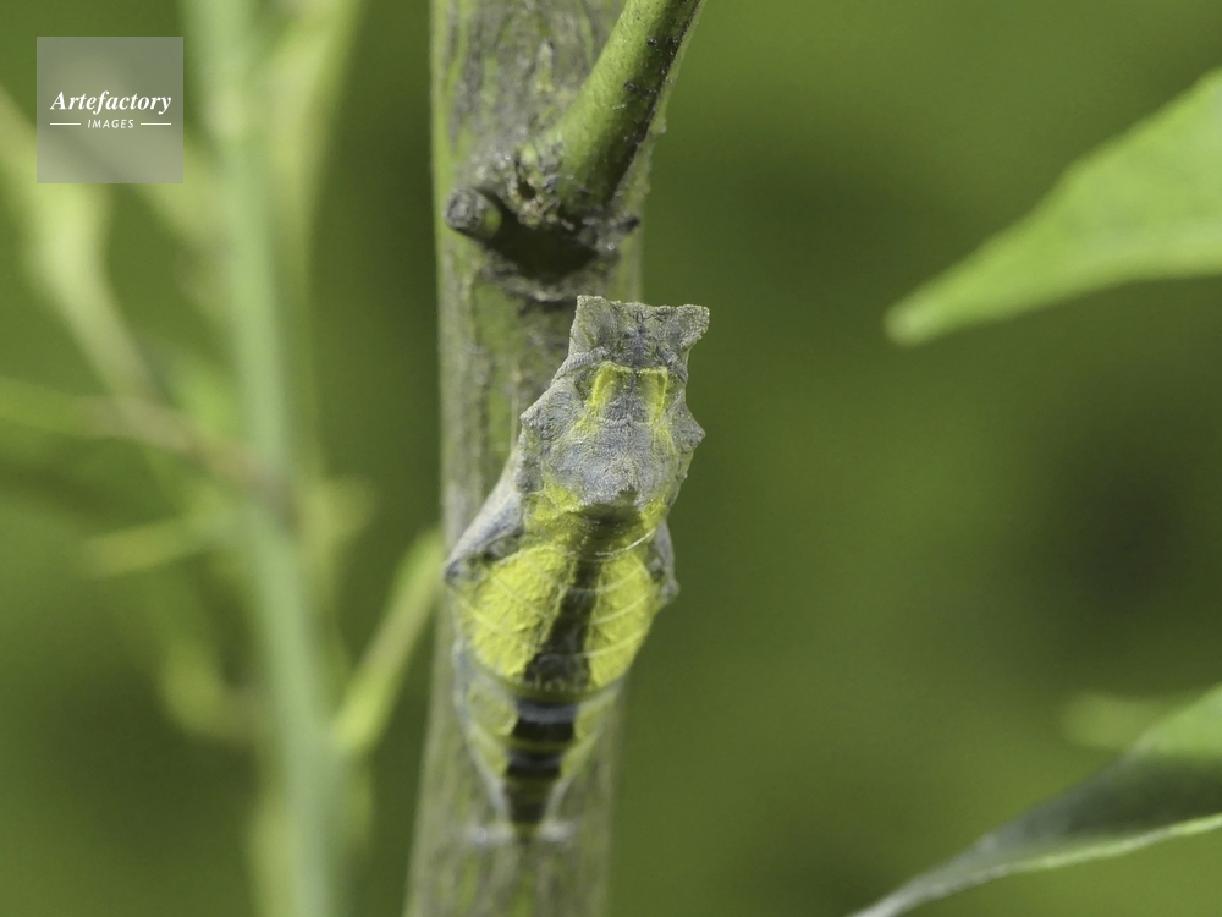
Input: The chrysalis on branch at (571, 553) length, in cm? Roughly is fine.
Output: 3
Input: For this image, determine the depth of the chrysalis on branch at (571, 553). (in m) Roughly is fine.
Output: 0.10
